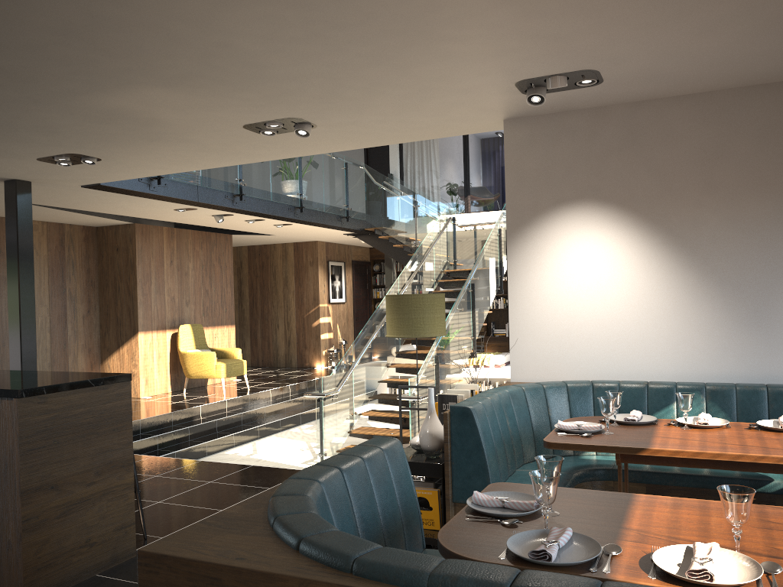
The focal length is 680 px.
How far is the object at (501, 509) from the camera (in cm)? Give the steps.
Endpoints: (467, 504), (539, 505)
Actual span ≈ 25.4 cm
Span in pixels = √((539 − 467)² + (505 − 504)²) = 72 px
Distance = focal length × actual span / span in pixels = 680 × 25.4 / 72 = 239.9 cm
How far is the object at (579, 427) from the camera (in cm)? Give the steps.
Endpoints: (554, 427), (602, 429)
Actual span ≈ 26.3 cm
Span in pixels = √((602 − 554)² + (429 − 427)²) = 48 px
Distance = focal length × actual span / span in pixels = 680 × 26.3 / 48 = 372.6 cm
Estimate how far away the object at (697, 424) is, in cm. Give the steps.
Endpoints: (675, 421), (728, 424)
Actual span ≈ 29.9 cm
Span in pixels = √((728 − 675)² + (424 − 421)²) = 53 px
Distance = focal length × actual span / span in pixels = 680 × 29.9 / 53 = 383.6 cm
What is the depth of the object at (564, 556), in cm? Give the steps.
Endpoints: (506, 543), (602, 553)
Actual span ≈ 27.6 cm
Span in pixels = √((602 − 506)² + (553 − 543)²) = 97 px
Distance = focal length × actual span / span in pixels = 680 × 27.6 / 97 = 193.5 cm
